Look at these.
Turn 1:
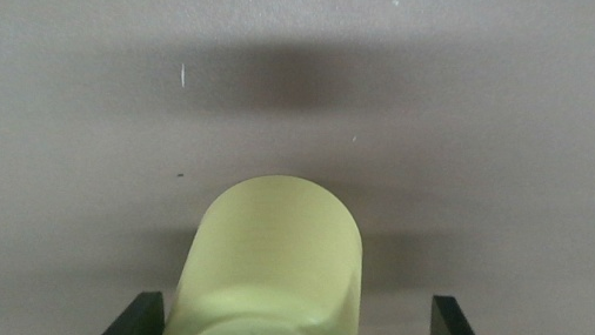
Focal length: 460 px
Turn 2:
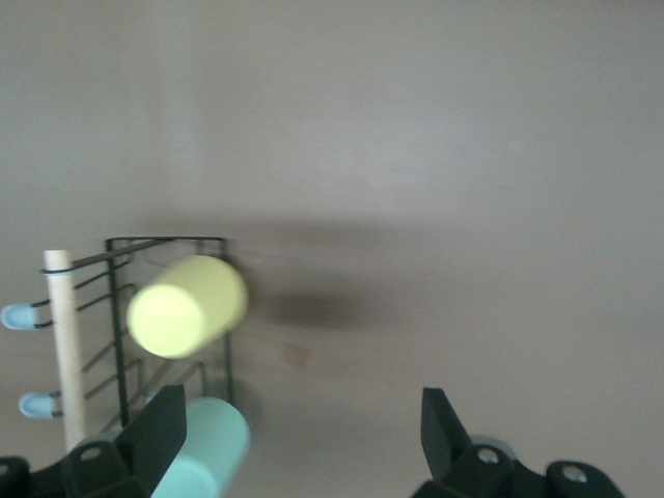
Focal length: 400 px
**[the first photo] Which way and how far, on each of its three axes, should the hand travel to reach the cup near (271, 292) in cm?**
left 0.7 cm, up 2.0 cm, back 3.1 cm

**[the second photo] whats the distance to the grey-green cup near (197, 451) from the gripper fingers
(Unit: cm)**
approx. 22.7 cm

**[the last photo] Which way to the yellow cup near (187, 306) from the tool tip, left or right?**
left

